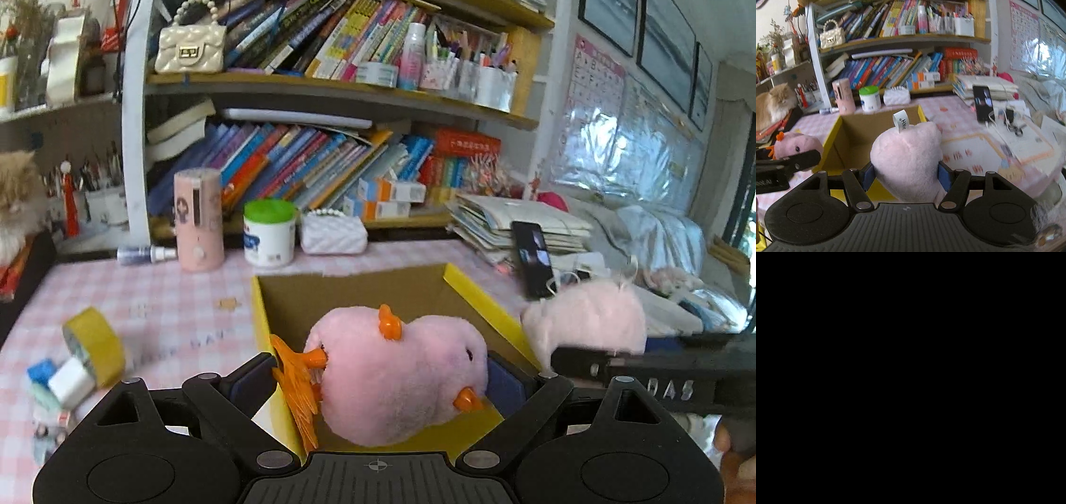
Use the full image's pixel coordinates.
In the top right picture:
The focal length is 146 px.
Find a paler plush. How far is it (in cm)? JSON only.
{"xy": [907, 165], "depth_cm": 11.0}
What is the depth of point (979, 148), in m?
0.403
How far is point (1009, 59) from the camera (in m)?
0.920
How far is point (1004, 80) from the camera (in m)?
0.588
